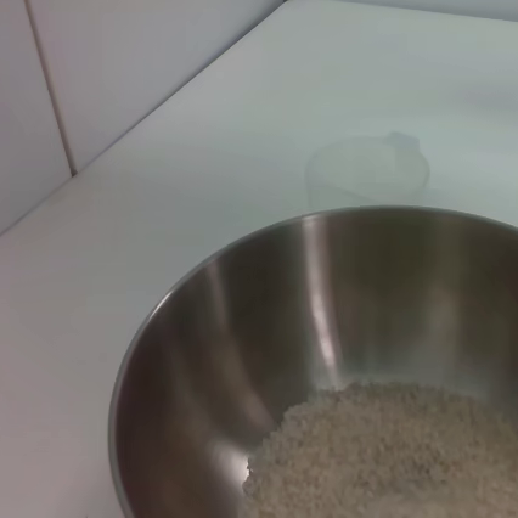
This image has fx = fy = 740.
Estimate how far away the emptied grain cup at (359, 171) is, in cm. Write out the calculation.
Actual size ~ 9.3 cm
Edges: (306, 175), (428, 166)
Size in pixels = sqrt((428 - 306)**2 + (175 - 166)**2) = 122 px
Distance from the camera = focal length * actual size / size in pixels = 740 * 9.3 / 122 = 56.4 cm
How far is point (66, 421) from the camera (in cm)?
38.7
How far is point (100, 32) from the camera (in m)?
0.564
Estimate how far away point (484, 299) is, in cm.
37.8
